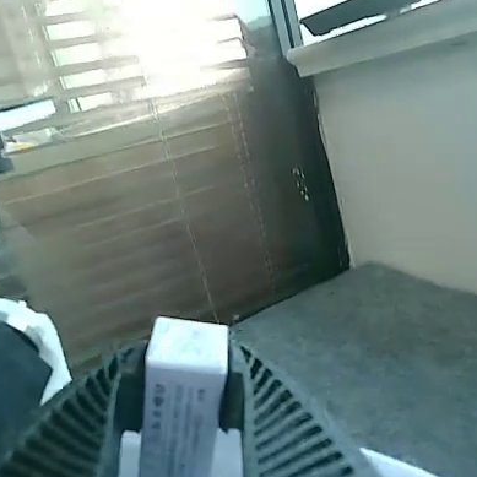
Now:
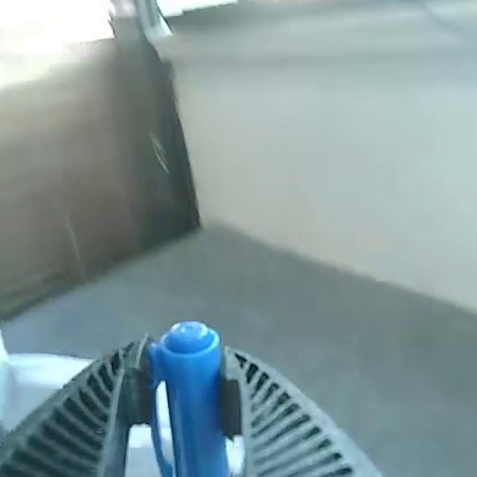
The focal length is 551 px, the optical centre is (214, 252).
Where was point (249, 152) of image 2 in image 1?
[413, 171]
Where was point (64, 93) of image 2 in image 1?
[193, 126]
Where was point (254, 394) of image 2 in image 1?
on the gripper
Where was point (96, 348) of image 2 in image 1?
hidden
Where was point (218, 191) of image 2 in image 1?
[374, 225]
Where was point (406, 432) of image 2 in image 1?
out of view
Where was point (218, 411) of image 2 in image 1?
moved
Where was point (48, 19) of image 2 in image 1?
[175, 48]
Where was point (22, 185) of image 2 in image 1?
[151, 229]
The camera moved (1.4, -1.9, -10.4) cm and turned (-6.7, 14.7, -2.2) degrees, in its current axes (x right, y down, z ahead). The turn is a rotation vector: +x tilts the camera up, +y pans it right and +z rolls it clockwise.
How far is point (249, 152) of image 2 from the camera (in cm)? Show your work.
In image 1: (413, 171)
Lens distortion: small
Corrected for the turn = (413, 171) rotated by (6.7, -14.7, 2.2) degrees = (270, 115)
Parallax in y = 115 - 152 = -37 px
Pixels from centre = 115 - 252 = -137 px
Depth = (focal length · move down - pixels from centre · move ahead) / parallax = (551 · (-1.9) - (-137) · (-10.4)) / (-37) = (-1046.9 - 1424.8) / (-37) = -2471.7 / (-37) = 66.8 cm
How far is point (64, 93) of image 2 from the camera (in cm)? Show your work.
In image 1: (193, 126)
Lens distortion: small
Corrected for the turn = (193, 126) rotated by (6.7, -14.7, 2.2) degrees = (50, 45)
Parallax in y = 45 - 93 = -48 px
Pixels from centre = 45 - 252 = -207 px
Depth = (focal length · move down - pixels from centre · move ahead) / parallax = (551 · (-1.9) - (-207) · (-10.4)) / (-48) = (-1046.9 - 2152.8) / (-48) = -3199.7 / (-48) = 66.7 cm
